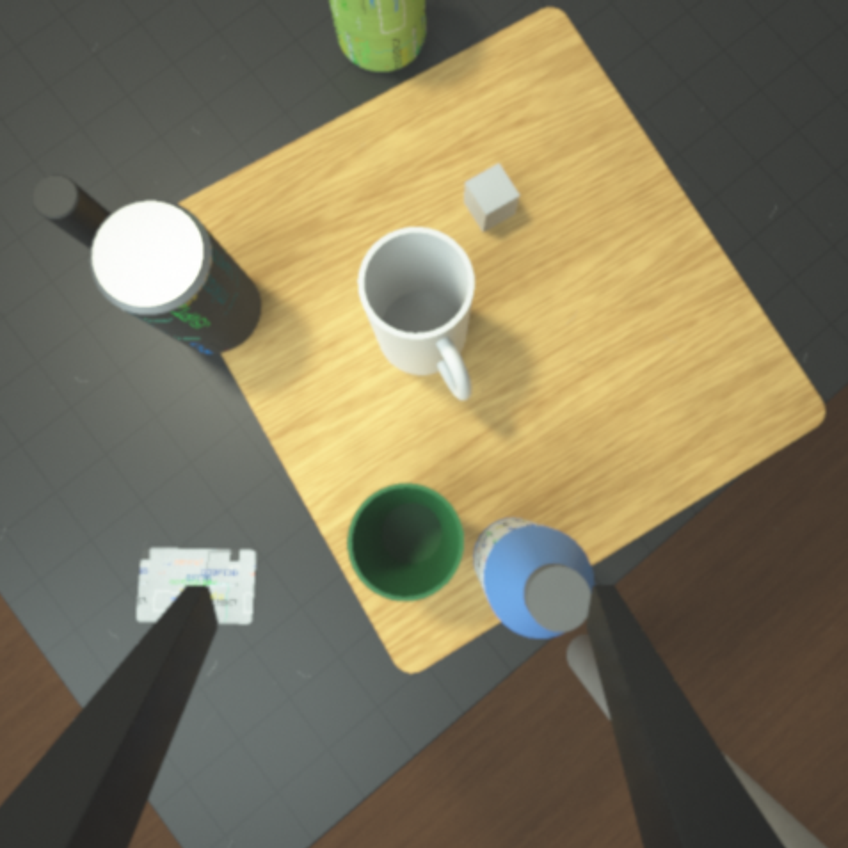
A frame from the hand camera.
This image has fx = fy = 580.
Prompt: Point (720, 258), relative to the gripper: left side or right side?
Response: right

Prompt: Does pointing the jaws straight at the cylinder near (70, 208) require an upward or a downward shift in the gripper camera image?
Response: up

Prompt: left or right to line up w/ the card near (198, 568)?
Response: left

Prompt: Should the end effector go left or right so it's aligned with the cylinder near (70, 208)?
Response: left

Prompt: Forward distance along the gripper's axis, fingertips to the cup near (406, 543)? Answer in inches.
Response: 9.4 inches

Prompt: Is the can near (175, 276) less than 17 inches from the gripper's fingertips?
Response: yes

